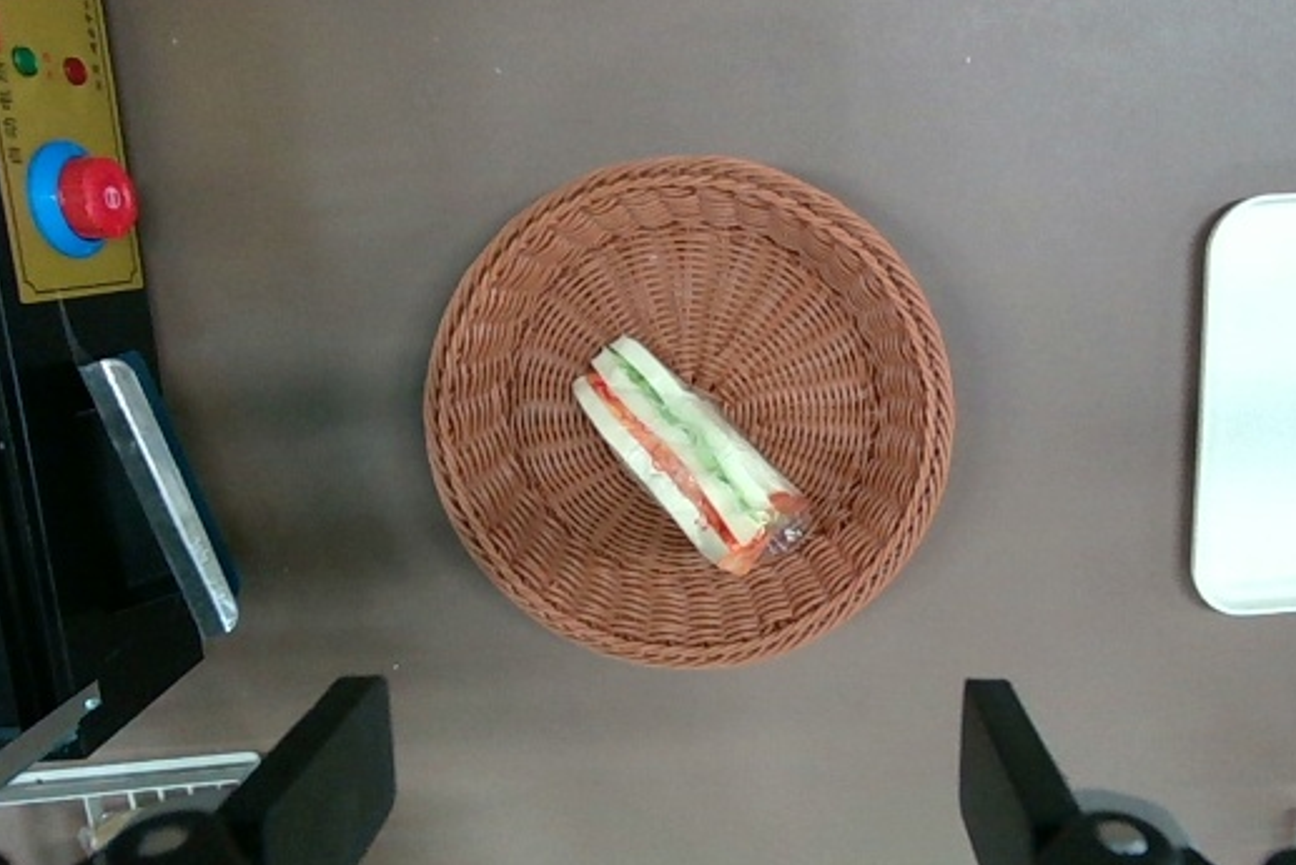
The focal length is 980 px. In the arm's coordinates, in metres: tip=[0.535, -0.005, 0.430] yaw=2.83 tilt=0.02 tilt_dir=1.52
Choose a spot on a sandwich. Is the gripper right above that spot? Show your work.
Sandwich: at (693, 450)
Going straight down, the gripper lands at: (727, 340)
Error right in the picture ≈ -0.017 m
Error up in the picture ≈ -0.045 m
Picture right, in the arm's axes = (cos(yaw), sin(yaw)) = (cos(2.83), sin(2.83)) = (-0.952, 0.307)
Picture up, in the arm's axes = (-sin(yaw), cos(yaw)) = (-0.307, -0.952)
Move = error right × picture right + error up × picture up = -0.017 × (-0.952, 0.307) + (-0.045) × (-0.307, -0.952) = (0.030, 0.038) m
Target = tip + move = (0.535, -0.005) + (0.030, 0.038) = (0.565, 0.033) m
Distance to move = √(0.030² + 0.038²) = 0.048 m
Lined up (within 0.02 m)? 0.048 ≥ 0.02, so no
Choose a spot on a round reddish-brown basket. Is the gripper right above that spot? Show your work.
Round reddish-brown basket: at (512, 309)
Going straight down, the gripper lands at: (727, 340)
Error right in the picture ≈ -0.121 m
Error up in the picture ≈ 0.021 m
Picture right, in the arm's axes = (cos(yaw), sin(yaw)) = (cos(2.83), sin(2.83)) = (-0.952, 0.307)
Picture up, in the arm's axes = (-sin(yaw), cos(yaw)) = (-0.307, -0.952)
Move = error right × picture right + error up × picture up = -0.121 × (-0.952, 0.307) + 0.021 × (-0.307, -0.952) = (0.109, -0.057) m
Target = tip + move = (0.535, -0.005) + (0.109, -0.057) = (0.644, -0.062) m
Distance to move = √(0.109² + (-0.057)²) = 0.123 m
Lined up (within 0.02 m)? 0.123 ≥ 0.02, so no
